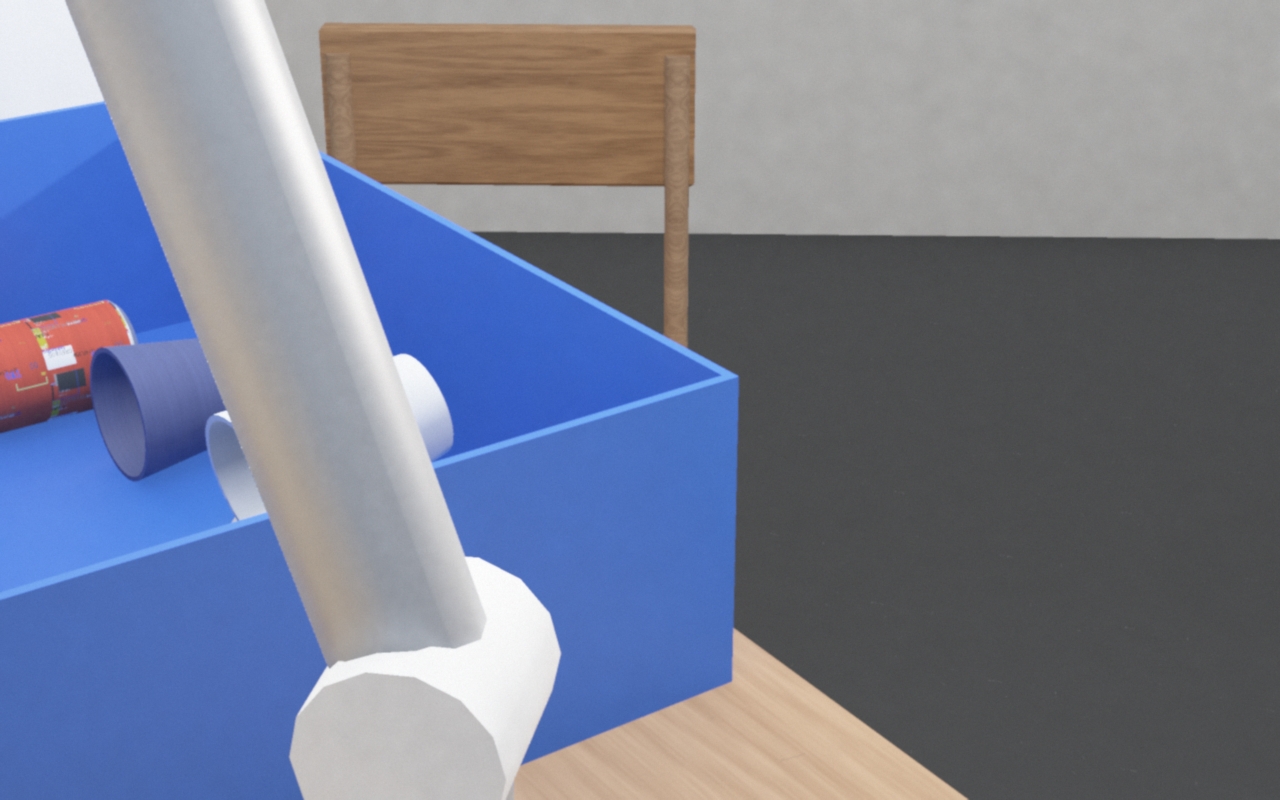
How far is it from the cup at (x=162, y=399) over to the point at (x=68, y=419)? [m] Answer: Somewhere around 0.14 m.
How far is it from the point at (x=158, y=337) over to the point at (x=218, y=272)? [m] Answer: Somewhere around 0.88 m.
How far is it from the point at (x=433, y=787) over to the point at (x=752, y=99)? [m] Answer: Somewhere around 3.51 m.
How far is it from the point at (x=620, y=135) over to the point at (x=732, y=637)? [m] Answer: Somewhere around 1.41 m.
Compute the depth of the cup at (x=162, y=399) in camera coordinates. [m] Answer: Maybe 1.25 m.
